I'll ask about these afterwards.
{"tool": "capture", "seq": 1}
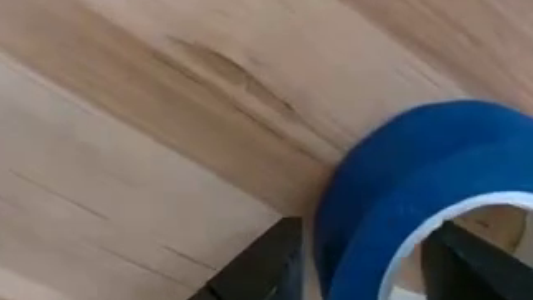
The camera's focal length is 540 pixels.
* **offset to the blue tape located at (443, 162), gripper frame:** right: 0.4 inches / up: 0.9 inches / back: 0.5 inches
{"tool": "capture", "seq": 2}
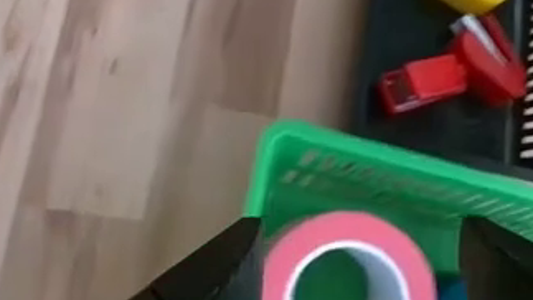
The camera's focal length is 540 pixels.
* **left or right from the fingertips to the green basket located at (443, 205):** right
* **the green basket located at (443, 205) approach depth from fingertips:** 3.6 inches
